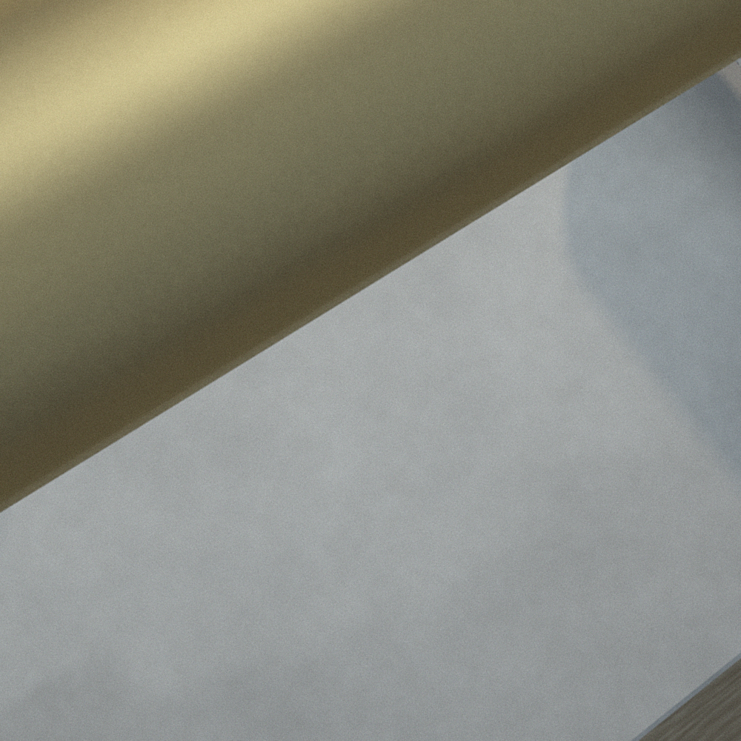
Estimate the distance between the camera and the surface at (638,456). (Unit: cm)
63
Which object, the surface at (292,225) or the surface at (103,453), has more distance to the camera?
surface at (103,453)
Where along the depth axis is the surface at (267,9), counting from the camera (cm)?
18
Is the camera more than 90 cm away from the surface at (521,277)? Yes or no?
no
